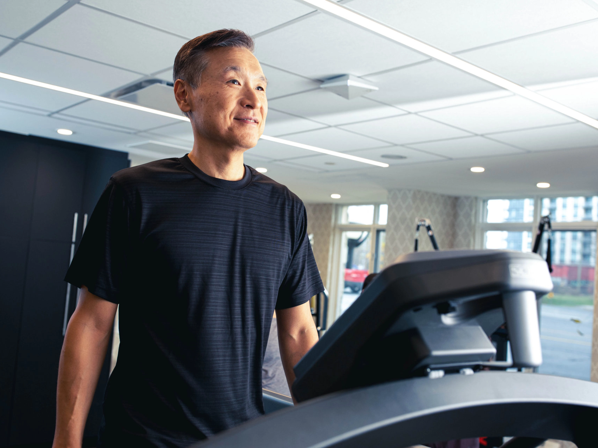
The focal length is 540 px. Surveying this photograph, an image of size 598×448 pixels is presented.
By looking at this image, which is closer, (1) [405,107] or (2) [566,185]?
(1) [405,107]

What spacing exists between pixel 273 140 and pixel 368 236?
16.9 ft

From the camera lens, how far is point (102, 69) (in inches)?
114

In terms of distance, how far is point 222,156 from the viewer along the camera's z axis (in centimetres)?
97

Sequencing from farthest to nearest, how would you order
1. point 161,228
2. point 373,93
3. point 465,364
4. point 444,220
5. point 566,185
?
point 444,220 → point 566,185 → point 373,93 → point 161,228 → point 465,364

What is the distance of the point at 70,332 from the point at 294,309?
0.39m

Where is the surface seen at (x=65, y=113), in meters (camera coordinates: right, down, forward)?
(-1.73, -0.82, 3.99)

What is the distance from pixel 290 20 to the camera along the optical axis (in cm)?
216

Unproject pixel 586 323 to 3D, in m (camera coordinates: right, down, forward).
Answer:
(3.50, 1.21, 6.67)

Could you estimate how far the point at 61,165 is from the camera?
4.96 meters

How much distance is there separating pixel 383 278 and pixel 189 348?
53 cm

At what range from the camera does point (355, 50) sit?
2452 mm

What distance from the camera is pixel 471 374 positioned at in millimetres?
468

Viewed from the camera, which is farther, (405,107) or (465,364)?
(405,107)

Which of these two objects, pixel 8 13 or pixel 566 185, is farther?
pixel 566 185

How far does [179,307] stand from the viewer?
2.83ft

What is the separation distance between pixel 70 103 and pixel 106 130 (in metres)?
0.83

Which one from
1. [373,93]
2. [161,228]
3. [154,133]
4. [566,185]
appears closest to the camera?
[161,228]

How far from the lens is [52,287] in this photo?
4.80m

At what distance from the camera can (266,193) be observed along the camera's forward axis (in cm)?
102

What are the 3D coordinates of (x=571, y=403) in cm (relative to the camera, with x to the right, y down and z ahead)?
(24, 16, 49)

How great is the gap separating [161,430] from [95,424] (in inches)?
175

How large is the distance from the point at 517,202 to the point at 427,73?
529 centimetres
